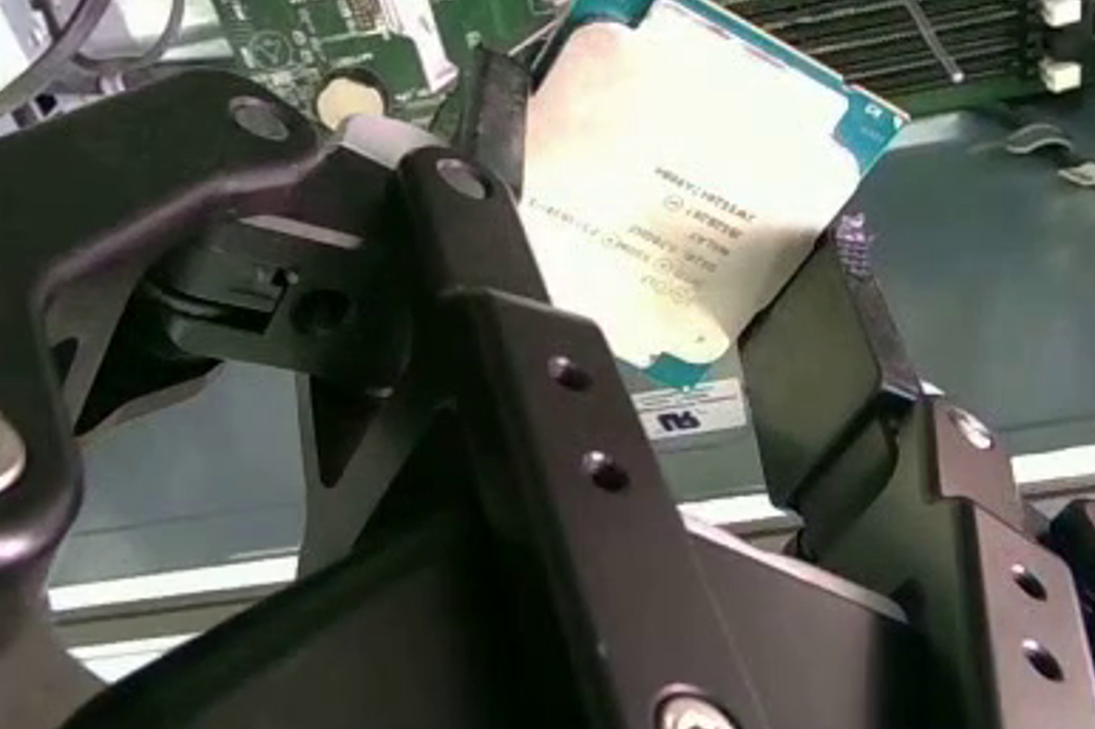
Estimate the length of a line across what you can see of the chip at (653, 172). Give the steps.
True size ≈ 4.2 cm
Endpoints: (528, 100), (800, 258)
Apparent size = √((800 - 528)² + (258 - 100)²) = 315 px
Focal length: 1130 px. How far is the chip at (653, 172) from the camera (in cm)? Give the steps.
Distance = focal length · true size / apparent size = 1130 · 4.2 / 315 = 15.1 cm
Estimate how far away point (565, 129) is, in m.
0.140
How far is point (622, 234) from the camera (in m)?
0.148
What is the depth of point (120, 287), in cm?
8.7
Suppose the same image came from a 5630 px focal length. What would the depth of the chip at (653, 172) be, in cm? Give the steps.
Distance = focal length · true size / apparent size = 5630 · 4.2 / 315 = 75.1 cm
